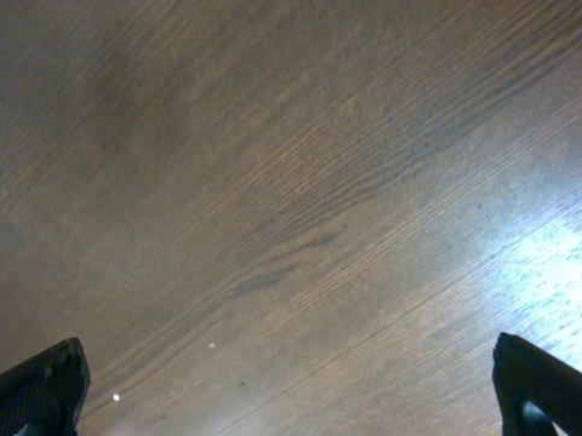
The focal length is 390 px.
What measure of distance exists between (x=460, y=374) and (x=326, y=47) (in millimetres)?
244

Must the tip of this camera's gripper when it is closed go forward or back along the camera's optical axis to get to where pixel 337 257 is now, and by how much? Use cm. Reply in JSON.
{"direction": "forward", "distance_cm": 18.2}

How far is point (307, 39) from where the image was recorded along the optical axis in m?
0.25

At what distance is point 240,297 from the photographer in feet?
0.95

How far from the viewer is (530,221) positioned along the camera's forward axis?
25.9 cm

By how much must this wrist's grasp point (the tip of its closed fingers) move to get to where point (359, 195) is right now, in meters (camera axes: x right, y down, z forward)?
(0.050, -0.050, 0.172)

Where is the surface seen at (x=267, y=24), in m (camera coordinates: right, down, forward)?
(-0.015, -0.124, 0.251)

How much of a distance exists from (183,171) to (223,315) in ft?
0.36

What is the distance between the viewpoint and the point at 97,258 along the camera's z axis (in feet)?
0.97

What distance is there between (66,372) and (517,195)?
26.6 cm

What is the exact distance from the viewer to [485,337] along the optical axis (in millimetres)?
277

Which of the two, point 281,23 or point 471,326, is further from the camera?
point 471,326

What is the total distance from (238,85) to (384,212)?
0.13m

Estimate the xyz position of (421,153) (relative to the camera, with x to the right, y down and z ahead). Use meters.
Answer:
(0.084, -0.042, 0.257)

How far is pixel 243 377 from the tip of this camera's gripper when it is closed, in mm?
228

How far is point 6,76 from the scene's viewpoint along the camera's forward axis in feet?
0.90

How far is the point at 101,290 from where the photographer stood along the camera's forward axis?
0.30m

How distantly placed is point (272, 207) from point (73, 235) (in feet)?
0.51

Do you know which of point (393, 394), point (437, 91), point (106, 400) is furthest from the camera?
point (106, 400)

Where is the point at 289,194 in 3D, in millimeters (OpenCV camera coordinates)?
(-1, -16, 271)

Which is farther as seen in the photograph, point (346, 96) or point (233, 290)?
point (233, 290)

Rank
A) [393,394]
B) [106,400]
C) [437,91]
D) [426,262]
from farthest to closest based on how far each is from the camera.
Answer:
1. [106,400]
2. [393,394]
3. [426,262]
4. [437,91]

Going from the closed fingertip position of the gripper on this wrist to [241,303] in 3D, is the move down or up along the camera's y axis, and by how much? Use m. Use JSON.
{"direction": "down", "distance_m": 0.029}

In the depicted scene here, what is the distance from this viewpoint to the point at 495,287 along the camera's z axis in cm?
27.0

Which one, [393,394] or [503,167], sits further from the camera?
[393,394]

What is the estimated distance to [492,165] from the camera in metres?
0.26

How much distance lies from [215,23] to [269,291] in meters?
0.19
